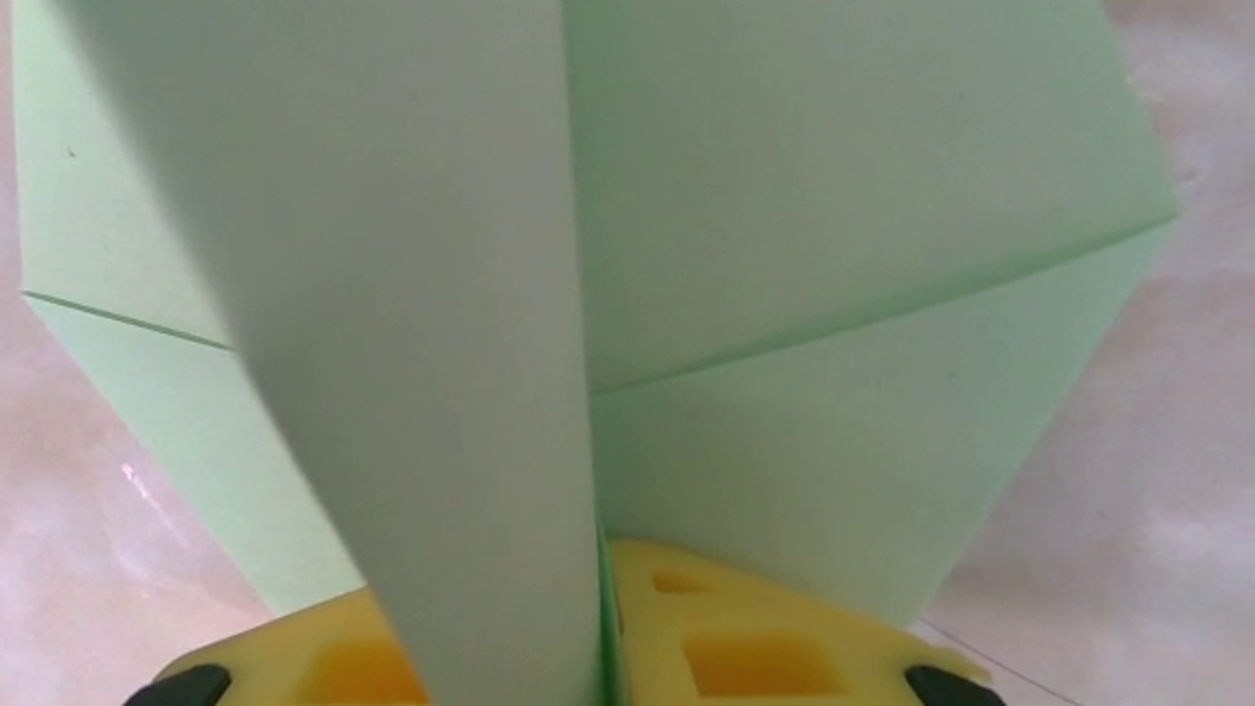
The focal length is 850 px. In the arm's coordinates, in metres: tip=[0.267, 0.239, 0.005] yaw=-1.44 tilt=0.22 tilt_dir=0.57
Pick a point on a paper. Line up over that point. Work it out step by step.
Paper: at (804, 162)
Going straight down, the gripper lands at: (572, 576)
Offset right in the picture ≈ 0.021 m
Offset up in the picture ≈ 0.047 m
Picture right, in the arm's axes = (cos(yaw), sin(yaw)) = (cos(-1.44), sin(-1.44)) = (0.130, -0.991)
Picture up, in the arm's axes = (-sin(yaw), cos(yaw)) = (0.991, 0.130)
Move = offset right × picture right + offset up × picture up = 0.021 × (0.130, -0.991) + 0.047 × (0.991, 0.130) = (0.049, -0.015) m
Goal = tip + move = (0.267, 0.239) + (0.049, -0.015) = (0.316, 0.224) m
Length of the move = √(0.049² + (-0.015)²) = 0.051 m
Lined up already (within 0.02 m)? 0.051 ≥ 0.02, so no
